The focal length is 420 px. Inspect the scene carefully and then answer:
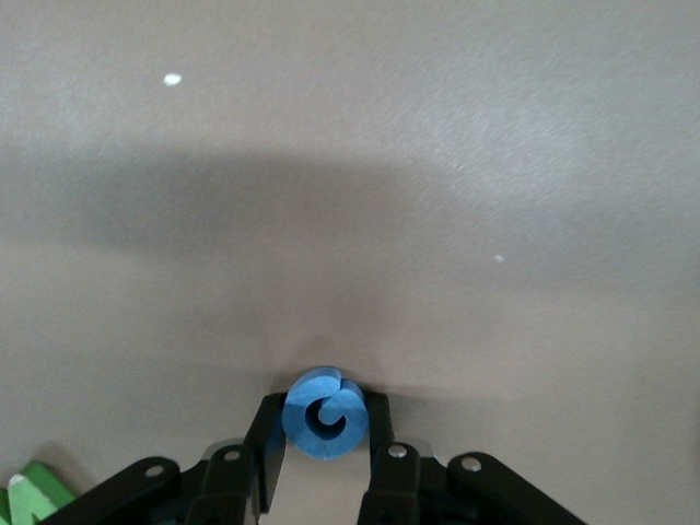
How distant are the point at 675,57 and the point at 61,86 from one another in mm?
194

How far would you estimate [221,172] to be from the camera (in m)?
0.140

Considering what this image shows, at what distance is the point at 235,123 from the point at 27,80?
0.068 metres

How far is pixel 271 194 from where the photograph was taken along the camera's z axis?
0.141m

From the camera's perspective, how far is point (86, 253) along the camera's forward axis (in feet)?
0.482

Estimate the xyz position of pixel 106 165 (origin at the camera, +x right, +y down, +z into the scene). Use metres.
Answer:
(-0.082, -0.033, 0.140)

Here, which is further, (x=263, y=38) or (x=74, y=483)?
(x=74, y=483)

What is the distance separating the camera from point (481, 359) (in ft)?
0.499

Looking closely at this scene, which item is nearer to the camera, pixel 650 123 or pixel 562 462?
pixel 650 123

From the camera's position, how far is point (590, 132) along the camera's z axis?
0.135 metres

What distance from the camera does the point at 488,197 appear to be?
0.140m

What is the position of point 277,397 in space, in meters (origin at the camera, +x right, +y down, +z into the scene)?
(-0.027, 0.049, 0.154)

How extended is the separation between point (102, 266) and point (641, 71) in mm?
189

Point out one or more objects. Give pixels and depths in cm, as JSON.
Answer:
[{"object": "round blue letter", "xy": [323, 412], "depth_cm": 14.9}]

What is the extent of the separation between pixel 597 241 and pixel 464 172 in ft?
0.170

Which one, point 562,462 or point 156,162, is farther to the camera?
point 562,462

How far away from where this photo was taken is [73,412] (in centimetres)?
16.1

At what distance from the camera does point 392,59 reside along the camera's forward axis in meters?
0.132
